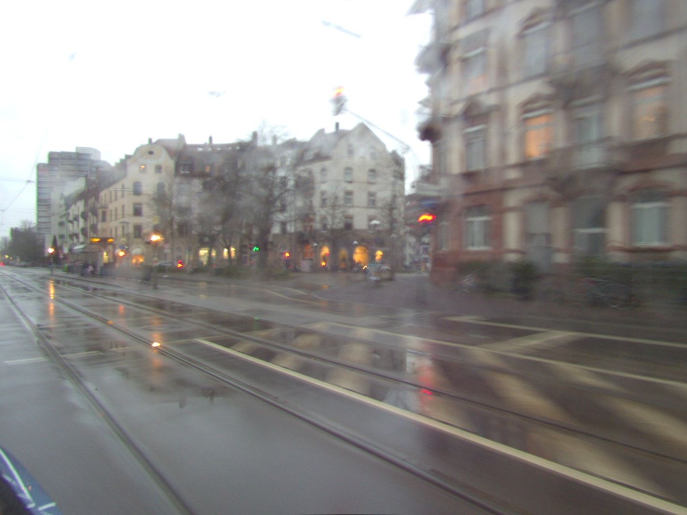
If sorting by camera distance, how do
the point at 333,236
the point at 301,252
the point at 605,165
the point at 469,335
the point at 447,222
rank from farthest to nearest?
the point at 301,252 > the point at 333,236 > the point at 447,222 > the point at 469,335 > the point at 605,165

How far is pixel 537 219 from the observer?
1839 centimetres

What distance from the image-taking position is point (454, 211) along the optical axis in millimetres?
21281

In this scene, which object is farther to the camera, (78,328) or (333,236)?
(333,236)

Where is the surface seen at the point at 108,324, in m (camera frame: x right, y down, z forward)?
(-5.40, 1.50, 9.99)

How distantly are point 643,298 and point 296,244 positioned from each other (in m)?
55.7

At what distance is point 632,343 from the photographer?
11.6 metres

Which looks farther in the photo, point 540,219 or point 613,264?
point 540,219

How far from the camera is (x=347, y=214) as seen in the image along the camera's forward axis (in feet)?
199

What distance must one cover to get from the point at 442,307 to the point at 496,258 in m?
5.17

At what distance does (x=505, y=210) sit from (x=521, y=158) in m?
2.30

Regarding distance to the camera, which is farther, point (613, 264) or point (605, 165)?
point (605, 165)

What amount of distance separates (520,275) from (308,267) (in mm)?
43220

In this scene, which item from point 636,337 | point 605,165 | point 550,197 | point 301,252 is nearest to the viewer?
point 636,337

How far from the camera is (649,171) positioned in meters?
15.0

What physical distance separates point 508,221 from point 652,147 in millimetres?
5953

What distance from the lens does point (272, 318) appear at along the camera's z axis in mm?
10789

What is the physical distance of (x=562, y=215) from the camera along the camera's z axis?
1741 cm

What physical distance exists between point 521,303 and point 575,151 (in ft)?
23.5

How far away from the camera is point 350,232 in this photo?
2388 inches

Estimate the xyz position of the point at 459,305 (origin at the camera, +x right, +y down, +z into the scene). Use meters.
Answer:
(3.67, 1.47, 13.50)

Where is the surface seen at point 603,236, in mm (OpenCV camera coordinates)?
(10136, -795, 16500)

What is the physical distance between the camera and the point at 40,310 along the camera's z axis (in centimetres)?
1315
